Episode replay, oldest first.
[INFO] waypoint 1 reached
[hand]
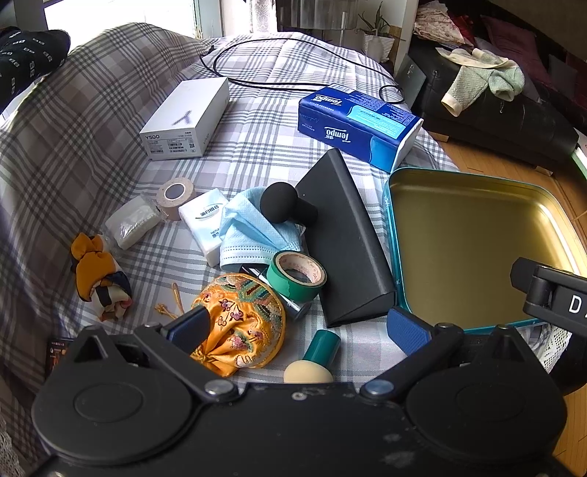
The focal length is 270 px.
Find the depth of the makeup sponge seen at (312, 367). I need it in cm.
18.6 cm.
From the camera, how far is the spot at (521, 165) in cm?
106.3 cm.
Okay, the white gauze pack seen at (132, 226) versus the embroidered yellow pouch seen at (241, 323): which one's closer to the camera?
The embroidered yellow pouch.
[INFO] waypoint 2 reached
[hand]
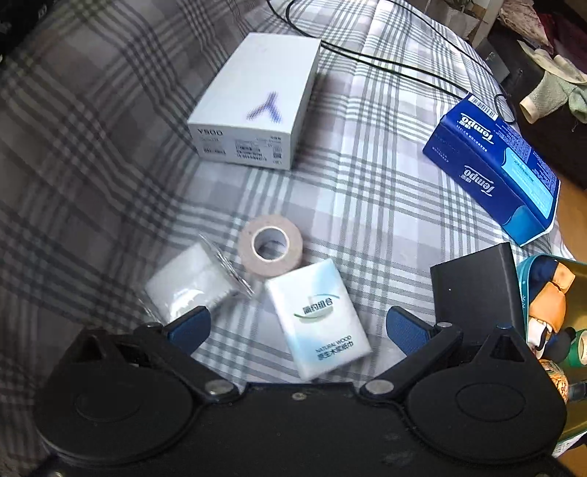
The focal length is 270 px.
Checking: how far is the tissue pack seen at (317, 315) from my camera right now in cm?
17.5 cm.
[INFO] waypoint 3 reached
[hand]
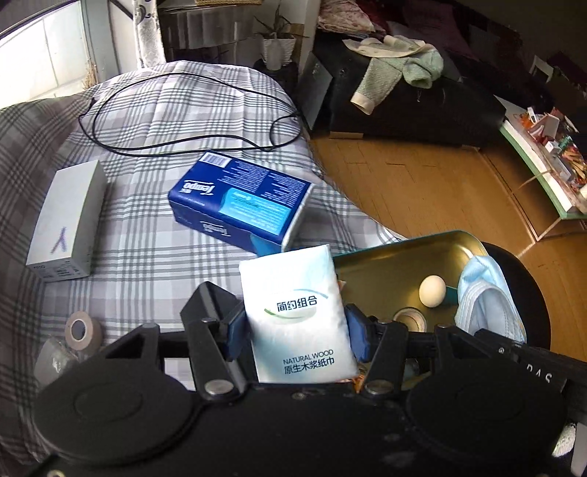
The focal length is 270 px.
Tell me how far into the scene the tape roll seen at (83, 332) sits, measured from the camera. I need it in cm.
22.8 cm.
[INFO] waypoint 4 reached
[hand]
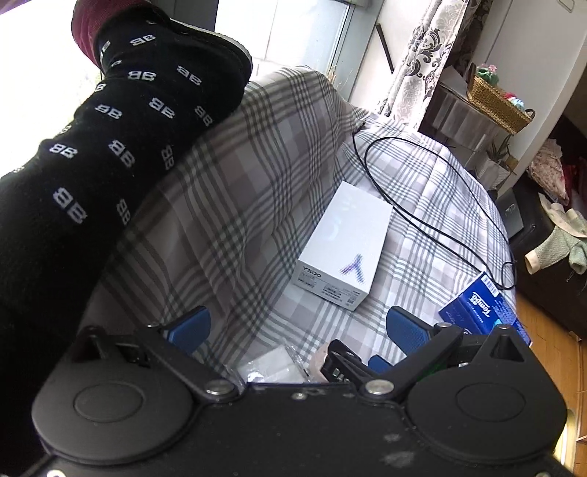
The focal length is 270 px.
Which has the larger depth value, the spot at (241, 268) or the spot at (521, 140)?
The spot at (521, 140).
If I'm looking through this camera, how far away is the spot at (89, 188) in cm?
9.8 cm.
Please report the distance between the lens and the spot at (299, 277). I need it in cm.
34.0 cm.
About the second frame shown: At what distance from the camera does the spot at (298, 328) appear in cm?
17.2 cm.
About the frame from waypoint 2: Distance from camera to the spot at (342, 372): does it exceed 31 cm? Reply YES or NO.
NO.
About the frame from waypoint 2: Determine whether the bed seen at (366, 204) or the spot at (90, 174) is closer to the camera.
The spot at (90, 174).
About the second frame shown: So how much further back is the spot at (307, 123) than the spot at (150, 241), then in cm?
6.5 cm.
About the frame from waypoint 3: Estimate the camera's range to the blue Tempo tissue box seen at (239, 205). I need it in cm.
29.7 cm.
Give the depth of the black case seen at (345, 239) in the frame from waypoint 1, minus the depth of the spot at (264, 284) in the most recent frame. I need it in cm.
-9.1 cm.
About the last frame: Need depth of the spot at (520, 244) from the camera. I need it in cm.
83.6 cm.
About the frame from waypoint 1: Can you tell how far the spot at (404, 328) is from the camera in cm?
11.2 cm.
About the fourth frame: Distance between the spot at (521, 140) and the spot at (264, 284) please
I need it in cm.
126.5 cm.
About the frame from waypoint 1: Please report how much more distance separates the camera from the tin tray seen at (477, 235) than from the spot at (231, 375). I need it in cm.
8.6 cm.
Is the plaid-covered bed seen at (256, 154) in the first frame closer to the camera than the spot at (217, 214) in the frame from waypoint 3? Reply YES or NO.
NO.
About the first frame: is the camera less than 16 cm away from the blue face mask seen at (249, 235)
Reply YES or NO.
NO.
